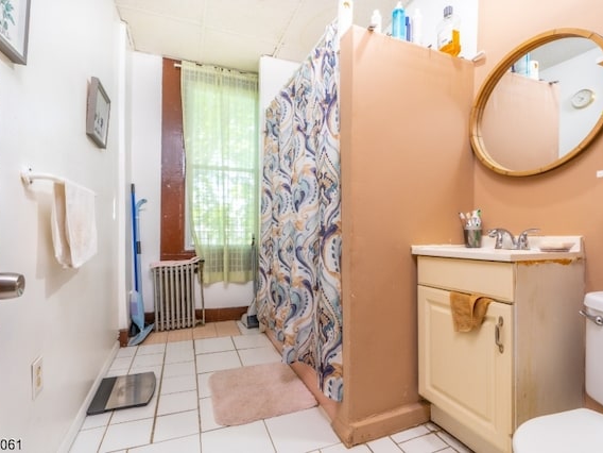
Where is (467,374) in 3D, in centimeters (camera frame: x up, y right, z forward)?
(-59, 66, 124)

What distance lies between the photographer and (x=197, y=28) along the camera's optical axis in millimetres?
2547

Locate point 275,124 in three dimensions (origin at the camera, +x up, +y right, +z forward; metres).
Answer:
(0.80, -0.20, 2.49)

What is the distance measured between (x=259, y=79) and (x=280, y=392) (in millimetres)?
2635

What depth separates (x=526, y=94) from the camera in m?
1.48

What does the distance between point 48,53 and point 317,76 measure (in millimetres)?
1142

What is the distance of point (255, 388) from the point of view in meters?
1.82

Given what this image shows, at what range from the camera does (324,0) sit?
2.22 m

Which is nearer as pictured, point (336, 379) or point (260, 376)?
point (336, 379)

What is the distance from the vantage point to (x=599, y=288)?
1.18m

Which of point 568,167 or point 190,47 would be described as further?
point 190,47

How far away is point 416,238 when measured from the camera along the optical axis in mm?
1501

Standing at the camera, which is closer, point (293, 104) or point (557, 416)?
point (557, 416)

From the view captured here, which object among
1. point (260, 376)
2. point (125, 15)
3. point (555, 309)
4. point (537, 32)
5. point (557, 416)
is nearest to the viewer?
point (557, 416)

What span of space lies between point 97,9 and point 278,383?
2491 millimetres

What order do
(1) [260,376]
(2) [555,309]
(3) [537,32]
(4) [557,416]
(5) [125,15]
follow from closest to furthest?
(4) [557,416] < (2) [555,309] < (3) [537,32] < (1) [260,376] < (5) [125,15]

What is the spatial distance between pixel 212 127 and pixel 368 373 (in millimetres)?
2556

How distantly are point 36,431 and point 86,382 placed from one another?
60 centimetres

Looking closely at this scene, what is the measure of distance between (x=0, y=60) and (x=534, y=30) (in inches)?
79.3

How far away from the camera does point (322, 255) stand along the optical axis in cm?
152

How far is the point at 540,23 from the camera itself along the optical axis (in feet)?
4.55

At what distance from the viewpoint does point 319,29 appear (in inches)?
101

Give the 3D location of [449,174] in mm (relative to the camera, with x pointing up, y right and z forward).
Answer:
(263, 760, 1593)
